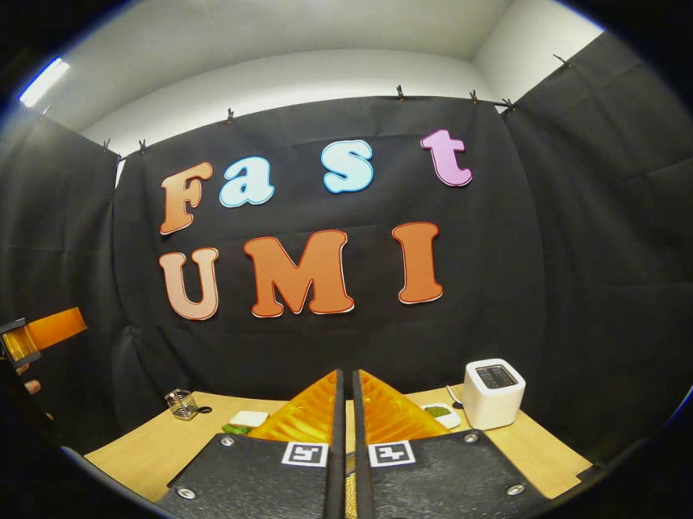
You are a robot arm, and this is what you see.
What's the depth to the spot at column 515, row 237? around 83.4 cm
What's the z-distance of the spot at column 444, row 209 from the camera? around 85.3 cm
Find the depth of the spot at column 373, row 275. around 82.7 cm
